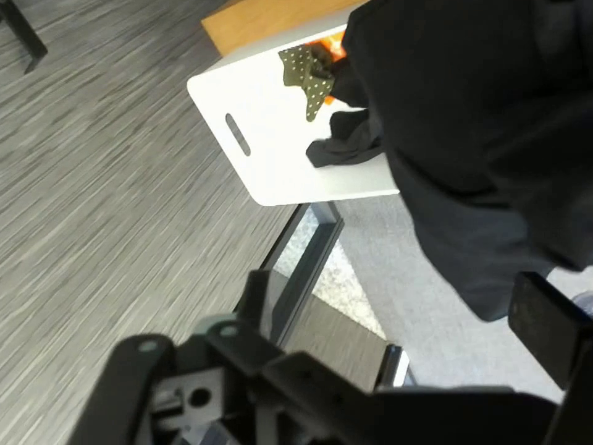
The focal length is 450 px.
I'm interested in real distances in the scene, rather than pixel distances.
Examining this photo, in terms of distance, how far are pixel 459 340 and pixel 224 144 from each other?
6.612ft

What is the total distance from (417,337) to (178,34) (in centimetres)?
211.9

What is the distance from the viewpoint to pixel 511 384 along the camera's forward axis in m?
2.527

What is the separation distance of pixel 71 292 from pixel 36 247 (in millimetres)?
109

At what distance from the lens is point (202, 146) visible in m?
1.170

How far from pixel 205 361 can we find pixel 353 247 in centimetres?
217.3

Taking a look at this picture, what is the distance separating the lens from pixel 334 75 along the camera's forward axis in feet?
2.595

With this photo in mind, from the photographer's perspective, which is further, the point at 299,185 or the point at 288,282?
the point at 288,282

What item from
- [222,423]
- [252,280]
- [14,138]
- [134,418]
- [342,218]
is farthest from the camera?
[342,218]

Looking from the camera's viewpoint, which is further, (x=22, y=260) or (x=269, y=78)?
(x=269, y=78)

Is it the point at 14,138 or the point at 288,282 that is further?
the point at 288,282

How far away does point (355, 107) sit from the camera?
0.847m

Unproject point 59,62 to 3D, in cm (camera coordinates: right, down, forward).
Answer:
(-43.6, -29.4, 84.7)

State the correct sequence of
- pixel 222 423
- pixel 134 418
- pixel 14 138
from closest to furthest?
pixel 134 418 → pixel 222 423 → pixel 14 138

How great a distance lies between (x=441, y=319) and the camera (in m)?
2.376

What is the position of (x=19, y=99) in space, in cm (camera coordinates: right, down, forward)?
(-47.5, -21.2, 79.1)

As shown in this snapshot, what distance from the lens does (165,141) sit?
3.487ft

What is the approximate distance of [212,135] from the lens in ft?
3.950

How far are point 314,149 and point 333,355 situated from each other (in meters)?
2.021

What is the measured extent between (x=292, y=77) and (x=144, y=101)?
0.375 meters

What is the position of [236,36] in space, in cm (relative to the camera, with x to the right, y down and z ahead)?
(-11.7, -36.3, 89.0)

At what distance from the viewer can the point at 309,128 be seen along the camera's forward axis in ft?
3.106

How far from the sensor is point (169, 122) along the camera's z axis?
3.523 feet
